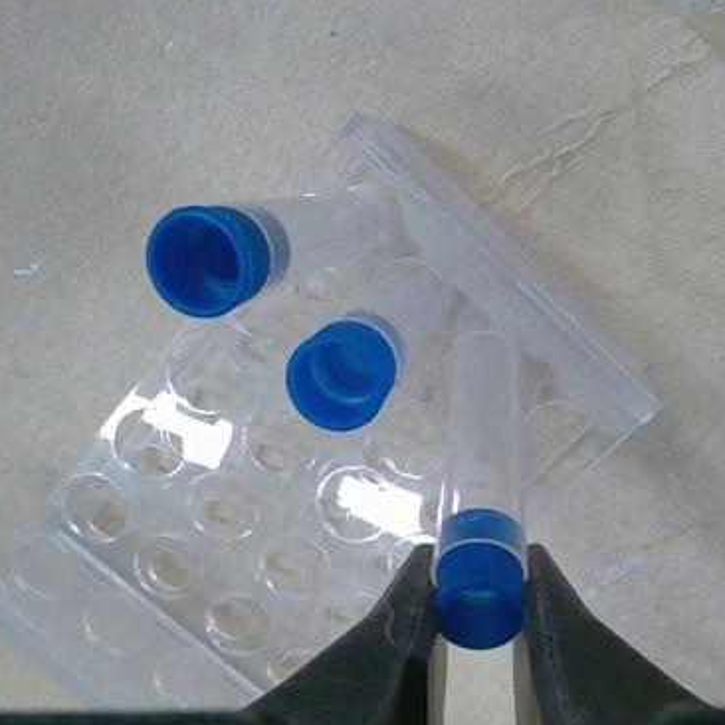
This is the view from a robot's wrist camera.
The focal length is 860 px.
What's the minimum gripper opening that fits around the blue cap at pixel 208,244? 0.016 metres
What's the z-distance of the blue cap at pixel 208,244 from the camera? 0.112 metres
